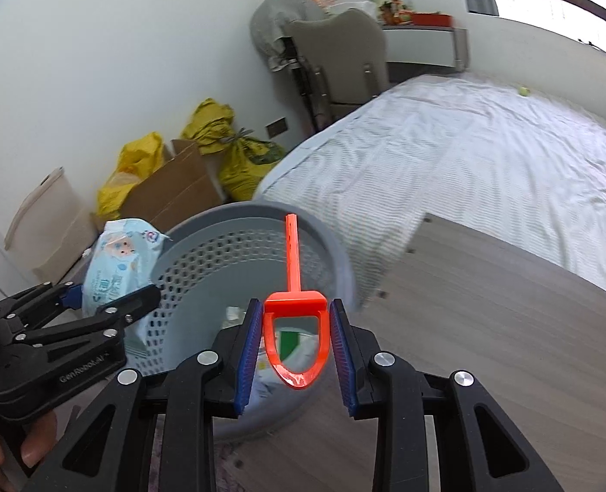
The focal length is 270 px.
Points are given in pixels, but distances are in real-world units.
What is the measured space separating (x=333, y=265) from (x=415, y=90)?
96.8cm

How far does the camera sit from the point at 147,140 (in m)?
0.78

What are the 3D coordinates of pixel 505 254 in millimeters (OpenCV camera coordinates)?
(203, 8, 210)

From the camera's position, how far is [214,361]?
0.07 meters

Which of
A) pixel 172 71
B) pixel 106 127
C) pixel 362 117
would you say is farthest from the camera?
pixel 172 71

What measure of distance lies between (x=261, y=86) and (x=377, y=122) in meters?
0.99

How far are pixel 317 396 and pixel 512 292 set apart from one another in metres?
0.19

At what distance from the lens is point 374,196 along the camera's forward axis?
45.9 centimetres

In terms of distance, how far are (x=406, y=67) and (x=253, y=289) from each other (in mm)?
1350

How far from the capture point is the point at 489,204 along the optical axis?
0.38 meters

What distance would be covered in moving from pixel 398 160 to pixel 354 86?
777mm

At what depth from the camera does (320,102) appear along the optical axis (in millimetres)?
1287

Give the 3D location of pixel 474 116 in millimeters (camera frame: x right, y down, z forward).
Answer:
(537, -402, 627)

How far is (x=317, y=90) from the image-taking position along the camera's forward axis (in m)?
1.21

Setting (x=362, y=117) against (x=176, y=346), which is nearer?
(x=176, y=346)

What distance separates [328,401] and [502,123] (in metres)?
0.87

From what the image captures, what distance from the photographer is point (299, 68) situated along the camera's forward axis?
3.902 ft

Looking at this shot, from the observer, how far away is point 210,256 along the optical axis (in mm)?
354

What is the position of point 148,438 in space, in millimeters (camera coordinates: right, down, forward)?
(-45, 56, 52)

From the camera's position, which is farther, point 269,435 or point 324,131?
point 324,131

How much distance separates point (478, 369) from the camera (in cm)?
15.3

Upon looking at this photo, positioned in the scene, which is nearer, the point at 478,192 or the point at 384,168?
the point at 478,192

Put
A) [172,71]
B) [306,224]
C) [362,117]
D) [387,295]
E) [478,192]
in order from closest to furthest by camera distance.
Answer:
[387,295], [306,224], [478,192], [362,117], [172,71]
